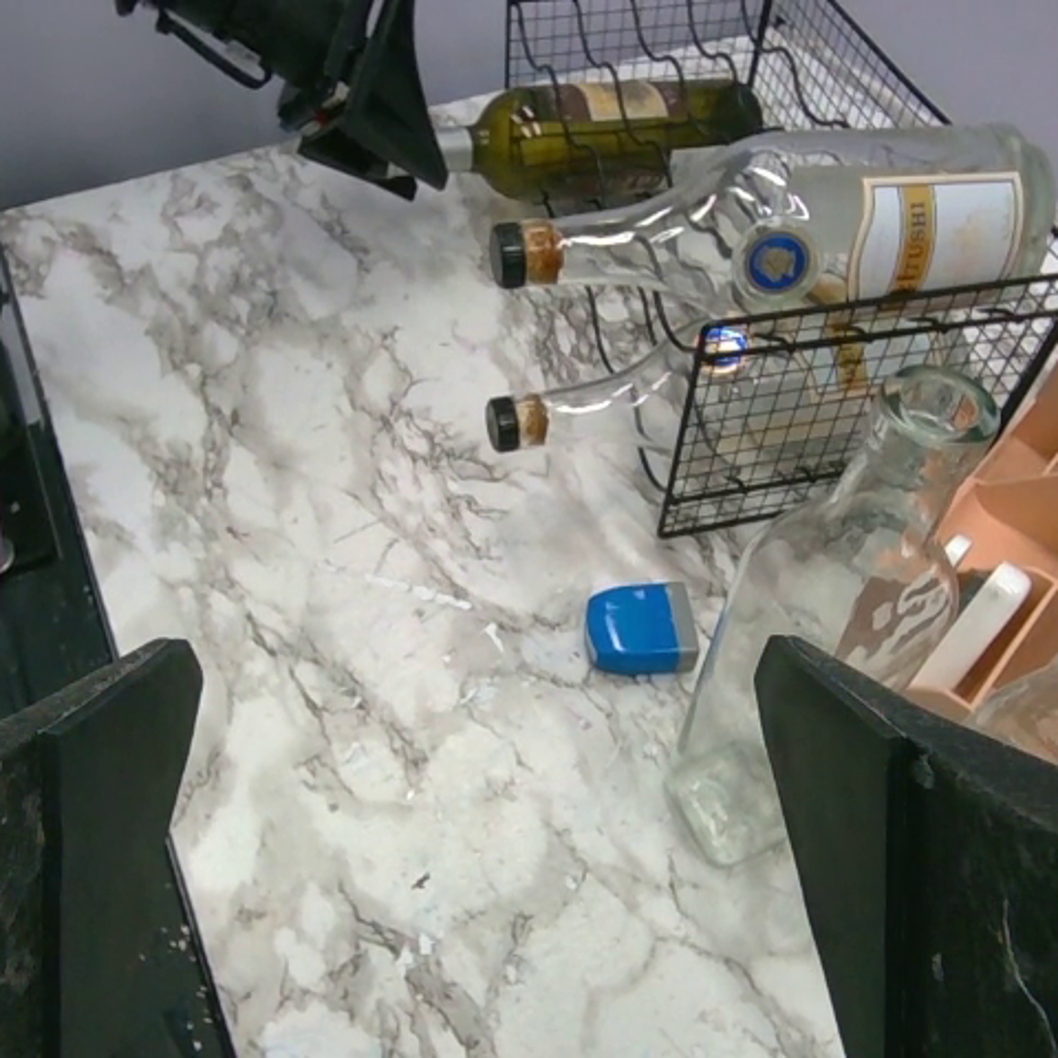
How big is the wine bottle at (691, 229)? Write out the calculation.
Real size ≈ 25.5 cm
Edge pixels: (491, 252), (1054, 190)
Apparent size = √((1054 − 491)² + (252 − 190)²) = 566 px
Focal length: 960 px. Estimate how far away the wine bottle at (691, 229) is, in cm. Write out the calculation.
Distance from the camera = focal length × real size / apparent size = 960 × 25.5 / 566 = 43.3 cm
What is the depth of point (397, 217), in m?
0.701
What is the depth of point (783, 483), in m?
0.537
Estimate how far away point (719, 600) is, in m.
0.506
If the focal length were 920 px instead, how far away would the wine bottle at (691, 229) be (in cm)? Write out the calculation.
Distance from the camera = focal length × real size / apparent size = 920 × 25.5 / 566 = 41.4 cm
